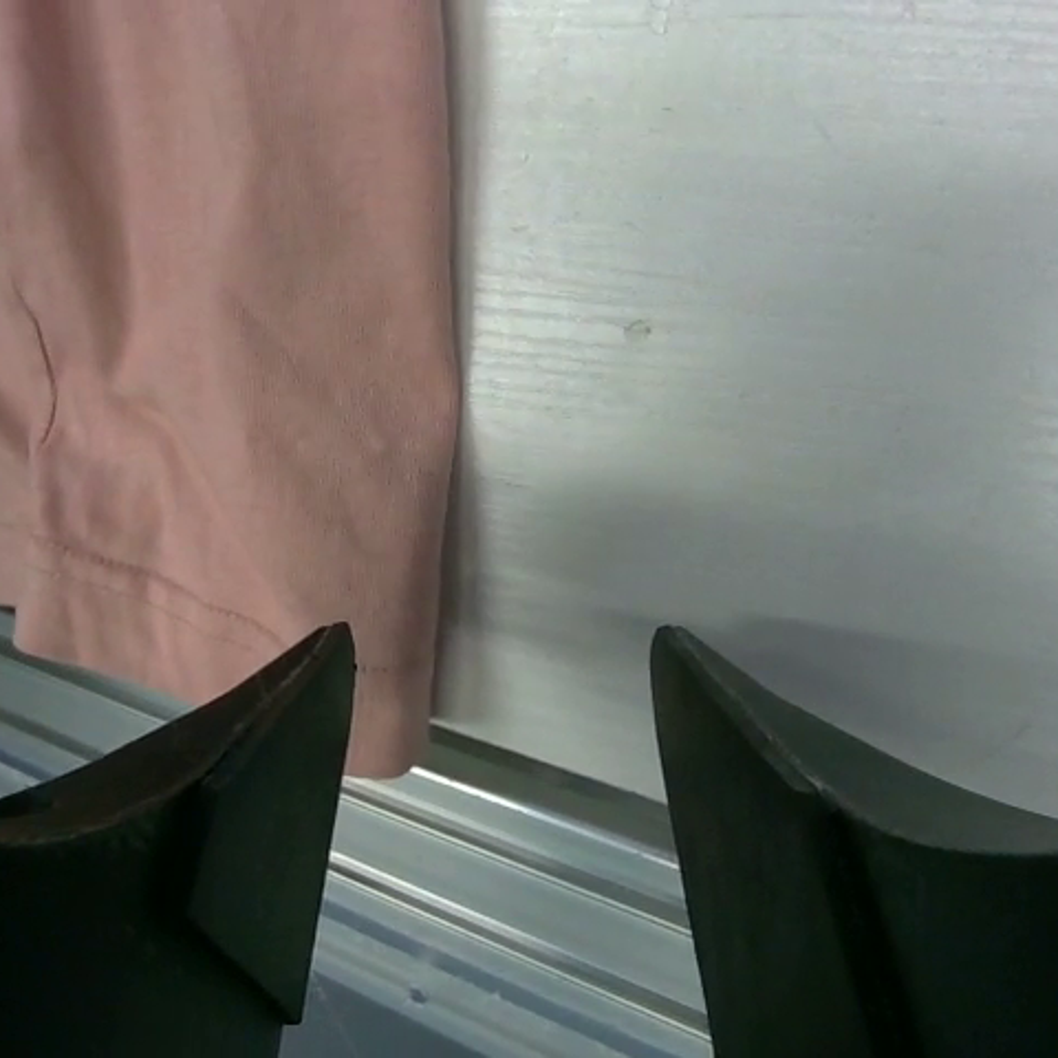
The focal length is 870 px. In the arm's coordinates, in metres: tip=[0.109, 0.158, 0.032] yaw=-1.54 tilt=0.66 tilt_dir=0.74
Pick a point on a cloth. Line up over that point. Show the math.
Cloth: at (122, 263)
Spot straight below the gripper: (561, 590)
Error right in the picture ≈ -0.102 m
Error up in the picture ≈ 0.058 m
Picture right, in the arm's axes = (cos(yaw), sin(yaw)) = (cos(-1.54), sin(-1.54)) = (0.031, -1.000)
Picture up, in the arm's axes = (-sin(yaw), cos(yaw)) = (1.000, 0.031)
Move = error right × picture right + error up × picture up = -0.102 × (0.031, -1.000) + 0.058 × (1.000, 0.031) = (0.055, 0.104) m
Target = tip + move = (0.109, 0.158) + (0.055, 0.104) = (0.164, 0.262) m
Distance to move = √(0.055² + 0.104²) = 0.118 m
Lined up before the move (within 0.02 m)? 0.118 ≥ 0.02, so no
